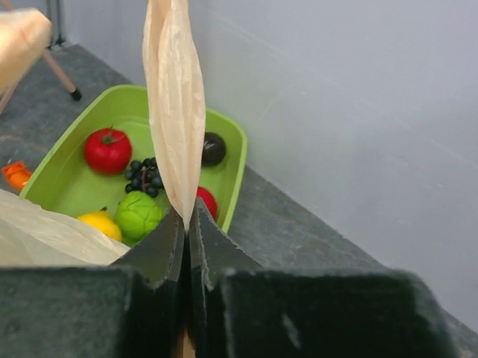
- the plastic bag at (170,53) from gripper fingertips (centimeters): 6.2
